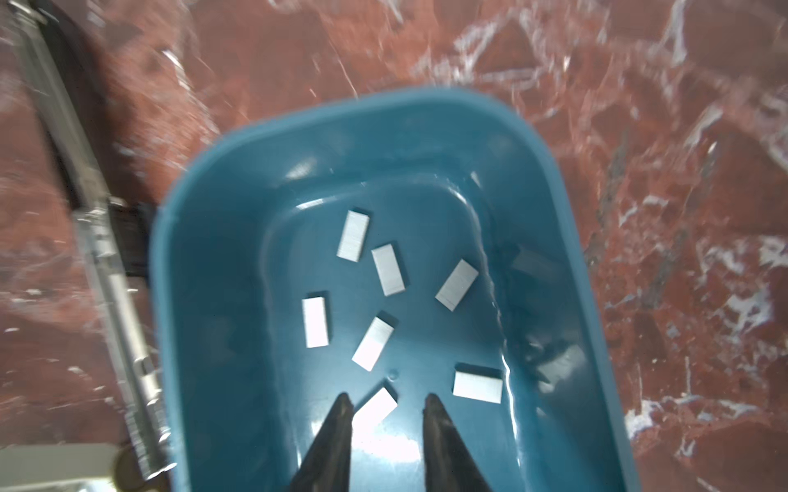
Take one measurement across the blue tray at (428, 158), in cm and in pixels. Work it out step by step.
Real size ≈ 16.5 cm
Opposite edges: (158, 329), (588, 283)
Size in the image = √((588 - 158)² + (329 - 283)²) = 432 px
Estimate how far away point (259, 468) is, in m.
0.140
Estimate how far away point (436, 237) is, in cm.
16.8
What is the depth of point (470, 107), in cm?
11.3
